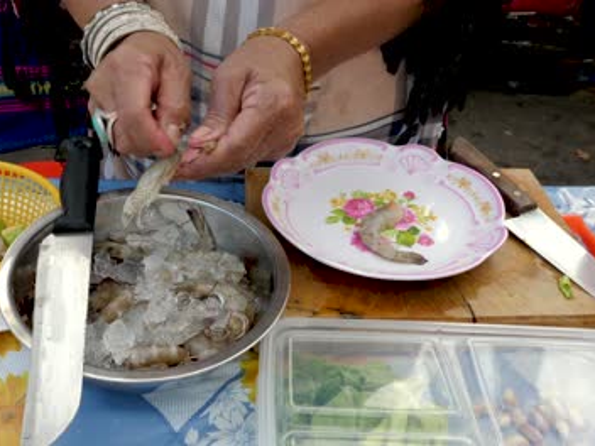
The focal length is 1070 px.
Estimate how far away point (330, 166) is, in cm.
108.8
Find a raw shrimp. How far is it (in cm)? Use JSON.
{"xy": [151, 186], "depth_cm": 89.6}
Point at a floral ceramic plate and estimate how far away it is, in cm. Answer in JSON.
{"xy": [374, 183], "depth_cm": 108.3}
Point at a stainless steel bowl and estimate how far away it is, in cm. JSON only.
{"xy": [227, 239], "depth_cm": 96.8}
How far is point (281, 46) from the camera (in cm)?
92.7
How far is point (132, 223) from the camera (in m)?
0.964
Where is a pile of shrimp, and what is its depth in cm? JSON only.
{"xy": [166, 293], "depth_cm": 89.1}
